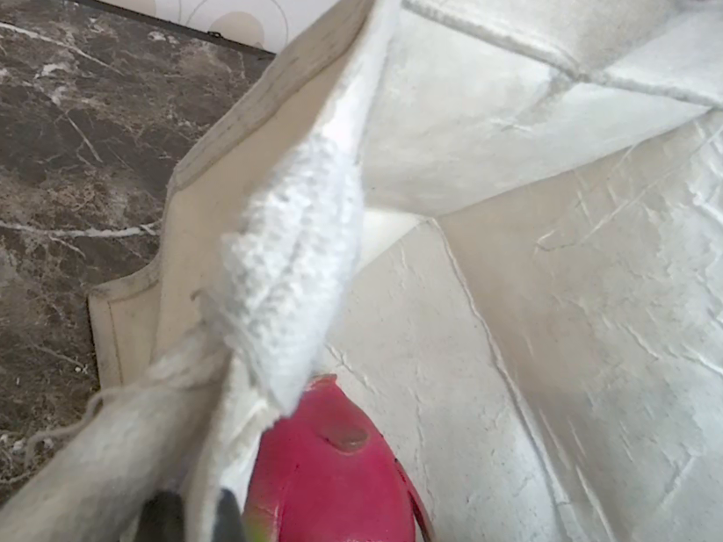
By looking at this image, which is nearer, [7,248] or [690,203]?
[690,203]

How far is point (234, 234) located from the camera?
0.084 metres

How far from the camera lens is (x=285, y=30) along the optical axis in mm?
562

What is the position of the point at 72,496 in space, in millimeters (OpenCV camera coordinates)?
(-38, 29, 75)

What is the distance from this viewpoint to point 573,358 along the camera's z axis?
302 millimetres

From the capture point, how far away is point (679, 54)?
18.7 cm

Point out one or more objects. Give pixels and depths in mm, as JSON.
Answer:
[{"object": "strap handle", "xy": [82, 501], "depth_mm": 75}, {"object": "grocery bag", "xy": [631, 300], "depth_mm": 275}]

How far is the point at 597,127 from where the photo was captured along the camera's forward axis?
0.217 metres

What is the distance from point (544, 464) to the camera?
33.3 centimetres

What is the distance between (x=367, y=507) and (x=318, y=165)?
21.5 centimetres

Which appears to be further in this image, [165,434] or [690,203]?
[690,203]

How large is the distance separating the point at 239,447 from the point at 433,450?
10.85 inches

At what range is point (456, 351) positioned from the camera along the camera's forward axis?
341 mm

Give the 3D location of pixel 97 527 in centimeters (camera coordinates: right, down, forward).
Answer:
(-3.5, 3.2, 7.6)

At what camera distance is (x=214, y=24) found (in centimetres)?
53.4

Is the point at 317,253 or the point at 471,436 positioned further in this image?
the point at 471,436

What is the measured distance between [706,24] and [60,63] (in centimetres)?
39.1

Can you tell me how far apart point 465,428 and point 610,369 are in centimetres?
8.0
